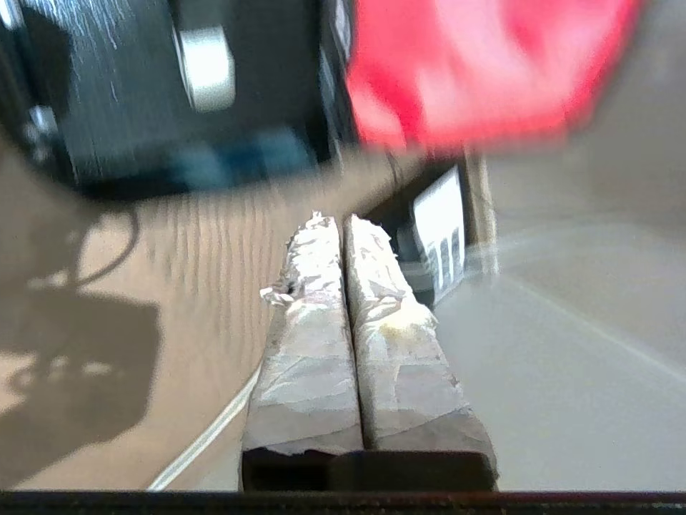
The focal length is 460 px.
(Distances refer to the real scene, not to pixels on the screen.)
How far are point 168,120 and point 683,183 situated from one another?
396mm

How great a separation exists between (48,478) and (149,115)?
460 millimetres

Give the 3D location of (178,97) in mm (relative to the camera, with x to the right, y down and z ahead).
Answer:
(-86, -83, 233)

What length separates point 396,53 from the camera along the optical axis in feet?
0.99

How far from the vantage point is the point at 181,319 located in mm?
494

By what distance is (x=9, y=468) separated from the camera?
0.44m

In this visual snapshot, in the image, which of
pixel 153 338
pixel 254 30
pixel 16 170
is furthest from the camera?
pixel 153 338

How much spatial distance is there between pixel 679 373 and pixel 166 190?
22.90 inches

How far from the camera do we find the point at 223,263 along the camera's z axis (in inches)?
19.62

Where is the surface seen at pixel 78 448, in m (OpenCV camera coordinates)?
(-0.294, 0.212, 0.482)

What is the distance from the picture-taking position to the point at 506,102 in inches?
12.74

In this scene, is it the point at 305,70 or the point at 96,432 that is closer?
the point at 305,70

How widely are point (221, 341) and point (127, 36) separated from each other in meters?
0.40

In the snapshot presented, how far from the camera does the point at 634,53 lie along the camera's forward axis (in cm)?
35.7

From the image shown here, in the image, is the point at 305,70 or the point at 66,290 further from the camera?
the point at 66,290

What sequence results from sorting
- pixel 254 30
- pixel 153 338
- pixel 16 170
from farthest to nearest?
1. pixel 153 338
2. pixel 16 170
3. pixel 254 30

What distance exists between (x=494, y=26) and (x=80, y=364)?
46.4 centimetres

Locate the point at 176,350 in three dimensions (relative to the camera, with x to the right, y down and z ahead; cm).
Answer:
(-19.0, 10.6, 50.7)

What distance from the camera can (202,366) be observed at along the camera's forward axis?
540 mm

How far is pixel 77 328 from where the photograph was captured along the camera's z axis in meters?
0.43

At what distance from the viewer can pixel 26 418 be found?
1.414 ft

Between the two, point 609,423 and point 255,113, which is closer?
point 255,113

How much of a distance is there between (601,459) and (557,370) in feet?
0.38
